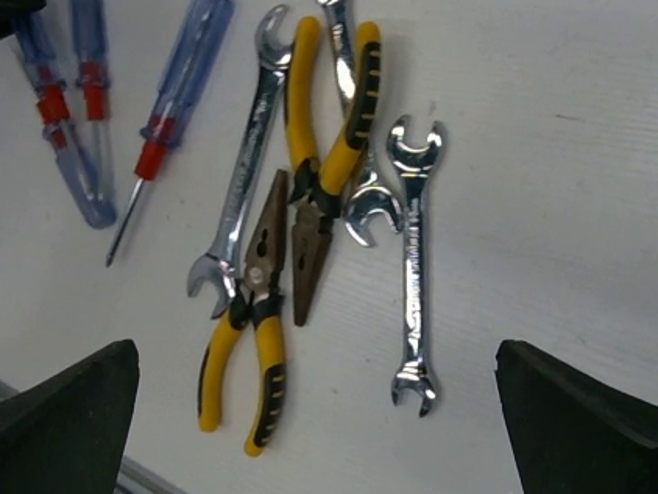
To be in line with the silver wrenches, the fingertips should slide five centimetres to the right.
The along-axis distance from the fingertips to the silver wrenches works out to twelve centimetres.
